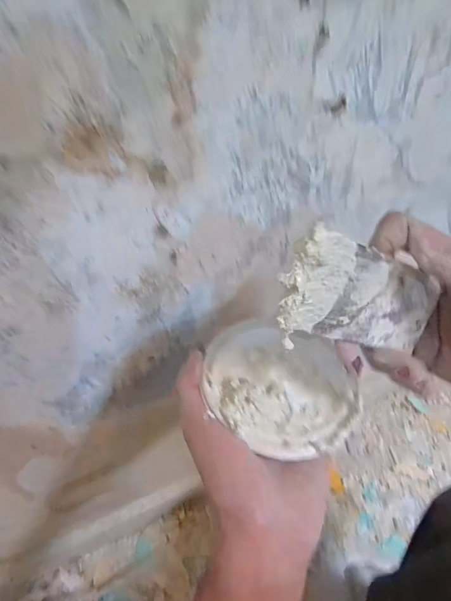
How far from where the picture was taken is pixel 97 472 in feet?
1.583

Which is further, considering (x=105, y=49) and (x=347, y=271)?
(x=347, y=271)

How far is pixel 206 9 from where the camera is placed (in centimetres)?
16.4

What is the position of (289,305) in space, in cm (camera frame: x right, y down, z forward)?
(3.0, 0.2, 18.3)

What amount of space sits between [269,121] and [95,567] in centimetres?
74.9

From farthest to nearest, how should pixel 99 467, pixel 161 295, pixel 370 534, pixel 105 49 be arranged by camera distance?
pixel 370 534
pixel 99 467
pixel 161 295
pixel 105 49

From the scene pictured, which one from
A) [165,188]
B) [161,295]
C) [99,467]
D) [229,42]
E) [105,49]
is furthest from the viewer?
[99,467]

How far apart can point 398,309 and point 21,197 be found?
20.3cm

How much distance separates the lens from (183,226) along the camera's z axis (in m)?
0.249

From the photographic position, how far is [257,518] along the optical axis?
214 millimetres

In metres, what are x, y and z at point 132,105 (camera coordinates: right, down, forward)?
(-0.042, -0.088, 0.180)

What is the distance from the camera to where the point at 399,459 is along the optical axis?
0.758 meters

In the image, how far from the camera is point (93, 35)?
0.153 metres

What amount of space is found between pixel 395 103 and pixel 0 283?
0.864 feet

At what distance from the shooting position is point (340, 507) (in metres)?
0.719

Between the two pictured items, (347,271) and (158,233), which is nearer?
(347,271)

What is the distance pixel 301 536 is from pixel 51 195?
0.226 metres

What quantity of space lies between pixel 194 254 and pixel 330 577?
26.27 inches

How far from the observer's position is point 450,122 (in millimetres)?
293

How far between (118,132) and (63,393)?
23.1 centimetres

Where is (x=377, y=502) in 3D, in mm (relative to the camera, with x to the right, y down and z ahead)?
(279, 370, 727)

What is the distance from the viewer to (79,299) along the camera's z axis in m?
0.254

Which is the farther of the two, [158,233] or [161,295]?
[161,295]
